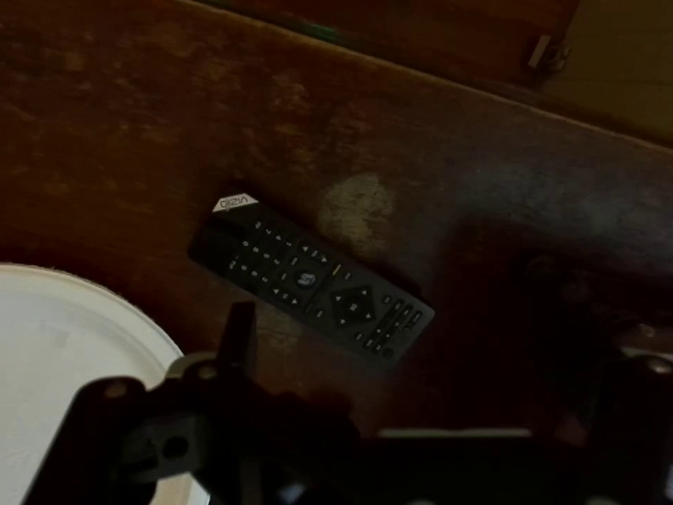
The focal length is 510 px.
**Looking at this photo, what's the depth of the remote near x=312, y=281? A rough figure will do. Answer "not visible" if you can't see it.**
329 mm

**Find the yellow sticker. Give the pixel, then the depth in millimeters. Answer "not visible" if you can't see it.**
not visible

